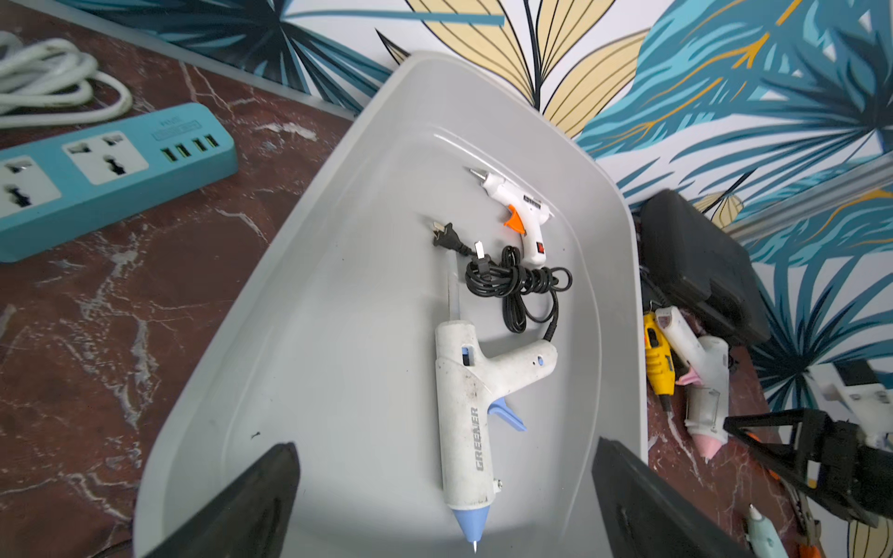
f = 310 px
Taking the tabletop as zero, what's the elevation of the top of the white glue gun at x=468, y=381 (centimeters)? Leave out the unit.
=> 4.8
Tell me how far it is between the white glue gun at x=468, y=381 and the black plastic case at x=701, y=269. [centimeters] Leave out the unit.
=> 45.4
